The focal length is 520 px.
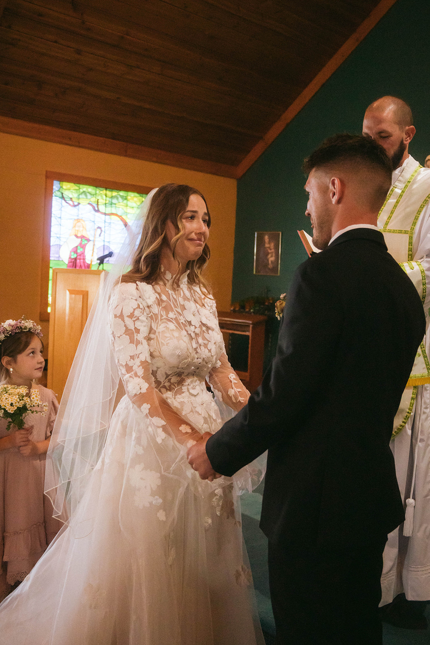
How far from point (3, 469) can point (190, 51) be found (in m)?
5.29

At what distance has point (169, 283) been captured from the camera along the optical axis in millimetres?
2080

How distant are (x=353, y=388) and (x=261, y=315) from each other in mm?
5979

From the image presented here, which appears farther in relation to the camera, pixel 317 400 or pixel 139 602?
pixel 139 602

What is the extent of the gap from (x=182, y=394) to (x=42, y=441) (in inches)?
40.8

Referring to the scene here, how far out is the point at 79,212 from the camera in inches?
277

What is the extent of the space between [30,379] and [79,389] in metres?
0.84

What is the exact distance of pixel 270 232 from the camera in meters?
7.88

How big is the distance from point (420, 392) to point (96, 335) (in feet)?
4.73

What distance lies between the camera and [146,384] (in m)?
1.81

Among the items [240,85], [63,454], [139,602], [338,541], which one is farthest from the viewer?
[240,85]

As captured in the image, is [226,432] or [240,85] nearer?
[226,432]

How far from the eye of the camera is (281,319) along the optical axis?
6.27m

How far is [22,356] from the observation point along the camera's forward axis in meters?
2.74

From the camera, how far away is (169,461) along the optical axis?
183 centimetres

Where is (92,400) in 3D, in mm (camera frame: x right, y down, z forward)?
(-483, 305, 2031)

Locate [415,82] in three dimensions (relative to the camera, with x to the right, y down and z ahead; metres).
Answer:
(2.31, -2.77, 5.96)

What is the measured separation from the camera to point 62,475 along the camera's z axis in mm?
1996

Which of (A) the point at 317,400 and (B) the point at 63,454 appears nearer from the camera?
(A) the point at 317,400

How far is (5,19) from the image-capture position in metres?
5.08

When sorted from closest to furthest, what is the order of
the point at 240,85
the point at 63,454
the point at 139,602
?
the point at 139,602
the point at 63,454
the point at 240,85

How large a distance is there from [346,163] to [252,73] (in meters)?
5.84

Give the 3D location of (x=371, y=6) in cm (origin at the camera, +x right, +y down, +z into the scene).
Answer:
(192, -388, 636)
